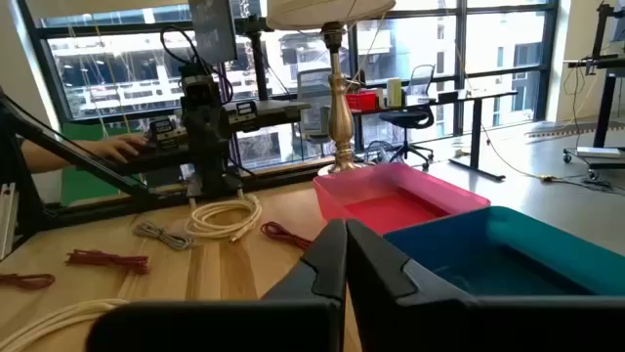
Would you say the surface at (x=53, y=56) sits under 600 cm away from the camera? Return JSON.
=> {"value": true}
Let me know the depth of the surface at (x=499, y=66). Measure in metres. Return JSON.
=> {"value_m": 4.391}
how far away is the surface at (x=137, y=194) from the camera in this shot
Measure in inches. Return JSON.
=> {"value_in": 27.3}
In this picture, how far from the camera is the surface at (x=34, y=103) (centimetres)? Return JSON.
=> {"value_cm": 264.3}
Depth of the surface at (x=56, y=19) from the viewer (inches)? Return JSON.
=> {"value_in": 108.9}
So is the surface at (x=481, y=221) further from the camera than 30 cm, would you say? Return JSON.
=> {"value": true}
